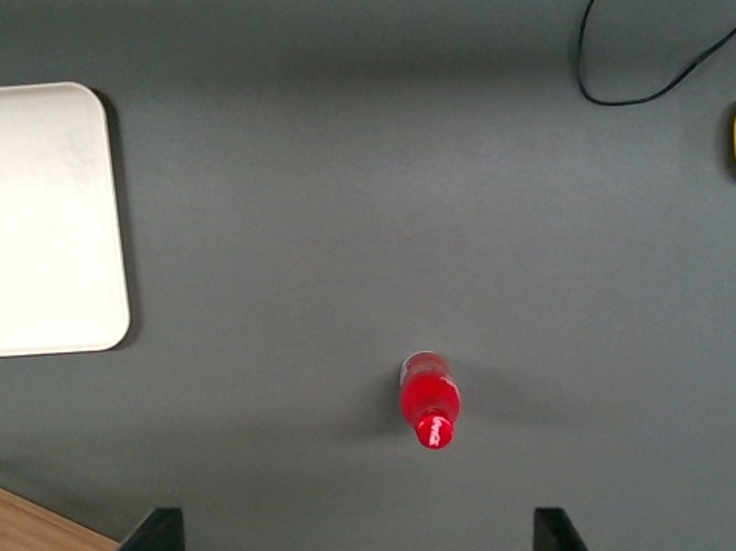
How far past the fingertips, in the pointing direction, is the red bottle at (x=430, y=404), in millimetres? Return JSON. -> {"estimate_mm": 300}
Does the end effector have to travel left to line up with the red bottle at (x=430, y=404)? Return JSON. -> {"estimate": false}
